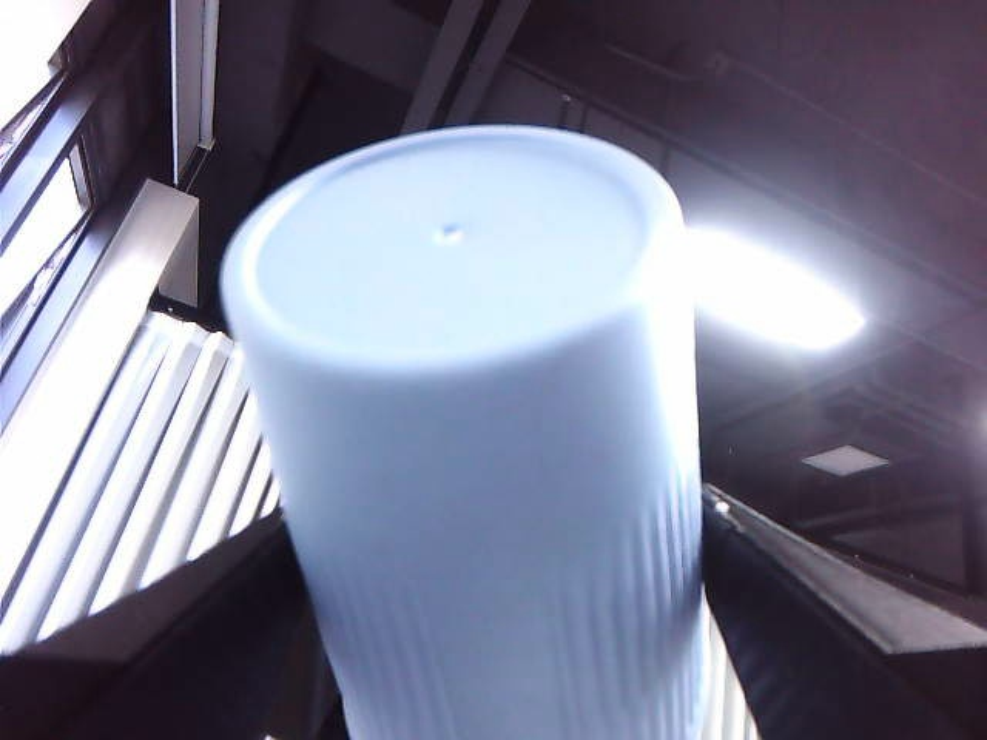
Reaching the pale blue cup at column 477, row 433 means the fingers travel 0 cm left, 4 cm up and 4 cm back.
